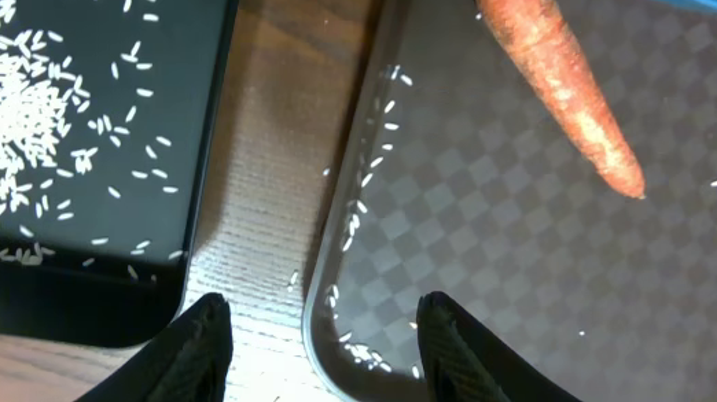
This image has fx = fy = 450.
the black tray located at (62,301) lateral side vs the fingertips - Left
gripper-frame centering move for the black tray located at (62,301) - Left 110mm and down 66mm
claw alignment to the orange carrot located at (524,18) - Right 85mm and up 43mm
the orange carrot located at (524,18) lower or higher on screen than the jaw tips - Higher
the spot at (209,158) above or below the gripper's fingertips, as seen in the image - Above
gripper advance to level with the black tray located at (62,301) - 72mm
